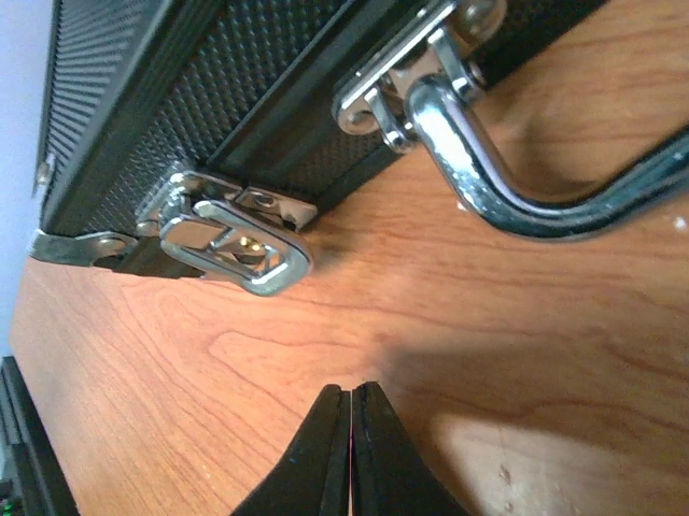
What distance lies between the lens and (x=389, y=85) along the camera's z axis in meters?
0.077

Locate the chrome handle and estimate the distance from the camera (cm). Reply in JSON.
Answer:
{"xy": [538, 220], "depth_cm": 7.0}

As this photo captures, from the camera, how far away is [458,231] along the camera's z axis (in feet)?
0.303

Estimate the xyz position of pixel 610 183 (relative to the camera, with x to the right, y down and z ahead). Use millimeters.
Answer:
(42, -12, 66)

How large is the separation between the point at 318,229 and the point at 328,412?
59 mm

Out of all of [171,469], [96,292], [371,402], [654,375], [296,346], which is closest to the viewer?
[654,375]

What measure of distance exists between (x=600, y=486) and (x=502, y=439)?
0.055ft

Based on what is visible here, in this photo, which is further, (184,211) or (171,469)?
(171,469)

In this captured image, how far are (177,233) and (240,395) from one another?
0.069m

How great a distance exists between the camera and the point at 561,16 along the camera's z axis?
0.258 ft

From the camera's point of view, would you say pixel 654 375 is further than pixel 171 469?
No

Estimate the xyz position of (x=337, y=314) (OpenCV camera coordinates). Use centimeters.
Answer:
(-0.2, 1.6, 11.5)

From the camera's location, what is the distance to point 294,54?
72 millimetres

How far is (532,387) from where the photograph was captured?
77mm

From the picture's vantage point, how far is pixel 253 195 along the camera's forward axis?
0.099 m

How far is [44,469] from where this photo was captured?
1.039 feet

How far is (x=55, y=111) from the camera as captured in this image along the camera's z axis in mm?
120
